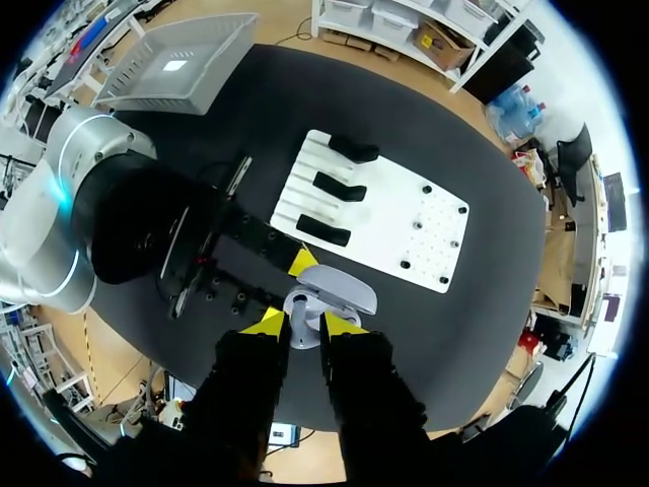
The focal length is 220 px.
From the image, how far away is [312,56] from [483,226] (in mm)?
455

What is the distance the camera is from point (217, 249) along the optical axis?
0.945 feet

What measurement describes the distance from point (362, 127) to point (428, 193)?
0.479 feet

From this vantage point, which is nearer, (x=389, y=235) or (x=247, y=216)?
(x=247, y=216)

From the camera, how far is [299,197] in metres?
0.29

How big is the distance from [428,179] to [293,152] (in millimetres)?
217

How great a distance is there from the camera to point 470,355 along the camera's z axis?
299 mm

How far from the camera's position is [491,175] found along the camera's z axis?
30.8 cm

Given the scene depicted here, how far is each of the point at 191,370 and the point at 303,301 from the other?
1.080 feet

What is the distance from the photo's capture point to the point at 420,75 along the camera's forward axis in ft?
3.65

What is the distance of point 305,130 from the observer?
0.979ft

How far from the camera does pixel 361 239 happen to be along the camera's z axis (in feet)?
0.95

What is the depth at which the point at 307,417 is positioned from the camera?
11.25 inches

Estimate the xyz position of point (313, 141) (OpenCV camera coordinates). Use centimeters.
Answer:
(0.3, -13.7, 28.9)

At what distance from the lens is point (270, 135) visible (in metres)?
0.30

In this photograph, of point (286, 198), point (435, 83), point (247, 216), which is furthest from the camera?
point (435, 83)

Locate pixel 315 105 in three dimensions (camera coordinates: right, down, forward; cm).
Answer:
(0.6, -21.3, 30.0)

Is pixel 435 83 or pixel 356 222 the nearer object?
pixel 356 222

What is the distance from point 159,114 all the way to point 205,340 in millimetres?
427

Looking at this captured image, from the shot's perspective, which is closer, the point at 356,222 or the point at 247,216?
the point at 247,216

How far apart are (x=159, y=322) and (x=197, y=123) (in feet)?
1.15

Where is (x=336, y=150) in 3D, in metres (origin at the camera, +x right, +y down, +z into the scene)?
(0.032, -0.116, 0.272)

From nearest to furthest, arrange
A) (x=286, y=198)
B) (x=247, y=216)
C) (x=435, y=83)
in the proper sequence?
1. (x=247, y=216)
2. (x=286, y=198)
3. (x=435, y=83)
